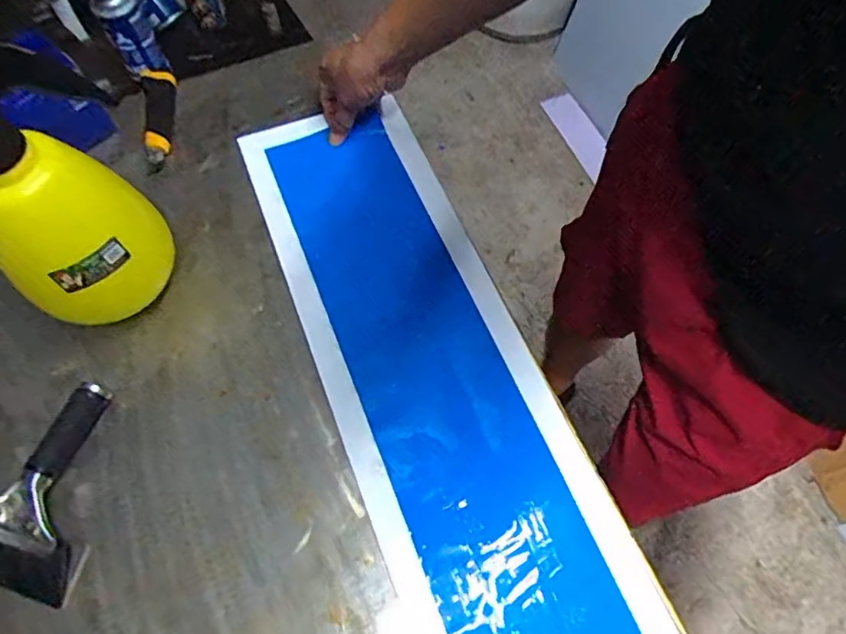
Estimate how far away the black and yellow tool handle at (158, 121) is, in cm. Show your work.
Edges: (158, 70), (158, 172)
True span: about 12.3 cm
Span in the image = 172 - 70 = 102 px
Focal length: about 560 px
Distance = focal length * true span / span in the image = 560 * 12.3 / 102 = 67.5 cm
